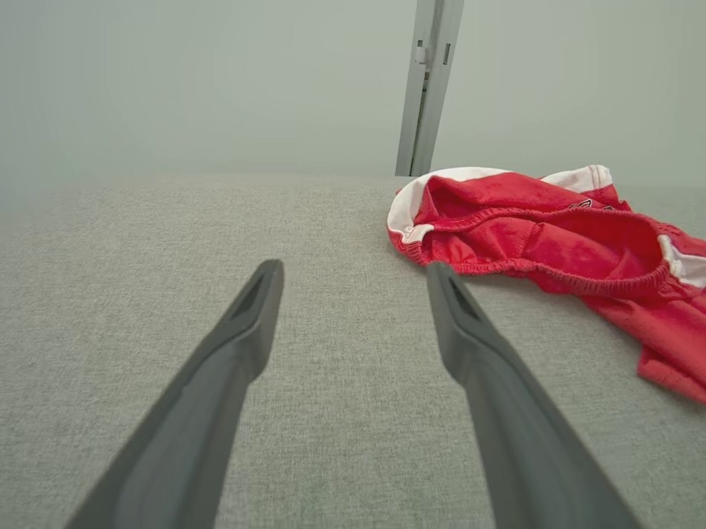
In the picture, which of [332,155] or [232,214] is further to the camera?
[332,155]

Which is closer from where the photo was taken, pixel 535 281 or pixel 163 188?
pixel 535 281

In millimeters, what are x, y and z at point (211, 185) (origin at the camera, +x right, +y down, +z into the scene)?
(-162, -91, 404)

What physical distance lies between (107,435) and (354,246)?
0.688 ft

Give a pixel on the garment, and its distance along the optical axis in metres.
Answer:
[579, 256], 0.266 metres

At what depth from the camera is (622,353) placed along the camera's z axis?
235 mm

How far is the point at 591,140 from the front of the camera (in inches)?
30.41

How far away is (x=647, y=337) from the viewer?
224 mm

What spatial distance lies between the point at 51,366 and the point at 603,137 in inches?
38.62

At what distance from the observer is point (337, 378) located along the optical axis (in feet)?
0.684

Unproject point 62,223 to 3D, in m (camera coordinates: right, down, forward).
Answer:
(-0.277, -0.039, 0.328)

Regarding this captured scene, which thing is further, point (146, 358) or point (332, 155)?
point (332, 155)

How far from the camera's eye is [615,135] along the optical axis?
770 millimetres

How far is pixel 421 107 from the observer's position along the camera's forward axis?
712 mm

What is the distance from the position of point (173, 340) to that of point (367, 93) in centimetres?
60.6

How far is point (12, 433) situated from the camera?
17.3 centimetres

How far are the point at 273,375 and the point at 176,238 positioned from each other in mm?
170

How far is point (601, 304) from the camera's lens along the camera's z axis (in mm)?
254
